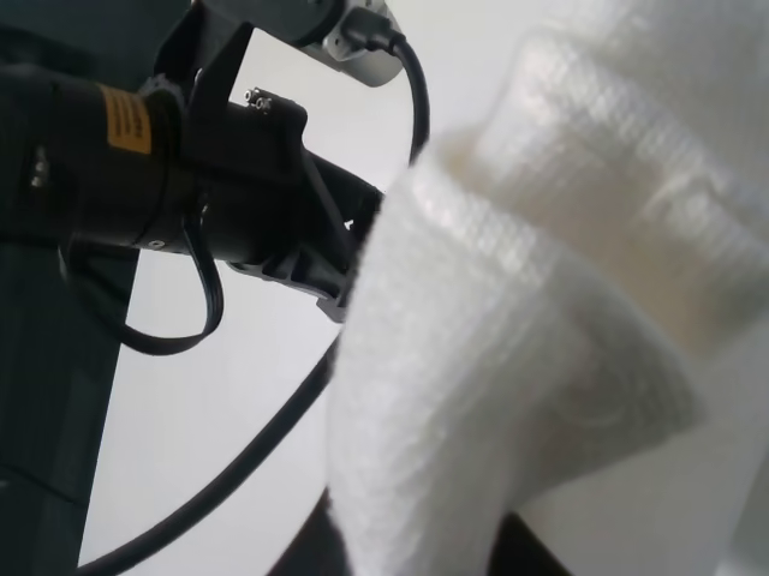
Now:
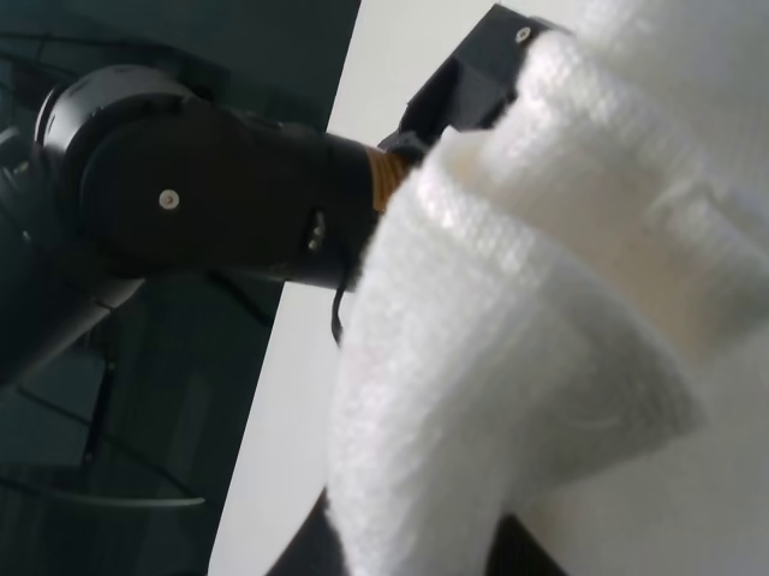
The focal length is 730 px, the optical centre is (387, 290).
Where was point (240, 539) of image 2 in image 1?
[106, 539]
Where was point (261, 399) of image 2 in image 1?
[118, 391]
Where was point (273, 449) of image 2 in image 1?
[132, 442]
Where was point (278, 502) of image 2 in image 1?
[140, 496]
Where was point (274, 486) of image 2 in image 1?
[135, 480]
